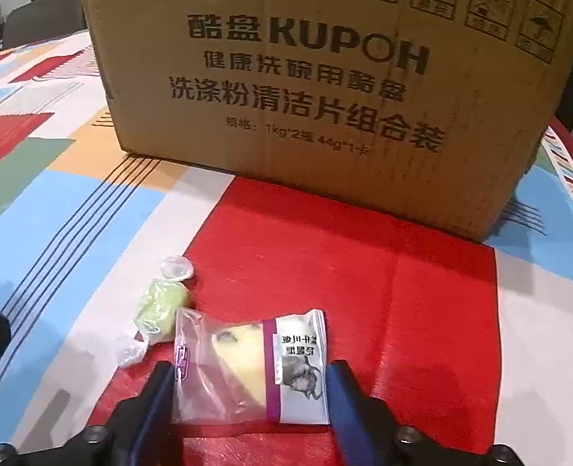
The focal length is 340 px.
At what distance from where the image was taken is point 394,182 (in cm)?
16.5

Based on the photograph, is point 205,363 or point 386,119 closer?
point 205,363

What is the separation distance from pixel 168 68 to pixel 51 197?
0.372 feet

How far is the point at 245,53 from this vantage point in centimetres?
13.8

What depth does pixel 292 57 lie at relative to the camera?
134 mm

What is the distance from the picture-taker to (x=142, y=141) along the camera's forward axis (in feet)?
0.64

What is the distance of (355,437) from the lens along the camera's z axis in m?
0.08

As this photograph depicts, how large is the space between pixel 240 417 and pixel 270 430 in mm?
14

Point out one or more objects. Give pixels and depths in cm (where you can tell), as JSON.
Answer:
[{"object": "brown cardboard box", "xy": [330, 75], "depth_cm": 13.5}, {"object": "green twist-wrapped candy", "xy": [163, 303], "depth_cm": 12.8}, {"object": "clear snack packet", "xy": [246, 365]}]

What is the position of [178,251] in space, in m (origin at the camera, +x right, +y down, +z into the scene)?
(-0.052, 0.008, 0.160)

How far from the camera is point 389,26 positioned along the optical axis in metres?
0.11

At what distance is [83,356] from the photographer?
0.12m

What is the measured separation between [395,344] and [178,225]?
0.390 ft

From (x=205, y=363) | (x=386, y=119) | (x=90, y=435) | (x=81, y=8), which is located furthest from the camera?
(x=81, y=8)

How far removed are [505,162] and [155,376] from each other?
168mm

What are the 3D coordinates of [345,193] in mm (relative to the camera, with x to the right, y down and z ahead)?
(32, -21, 183)

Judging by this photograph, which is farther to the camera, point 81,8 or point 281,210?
point 81,8

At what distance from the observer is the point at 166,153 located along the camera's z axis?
19.9 cm
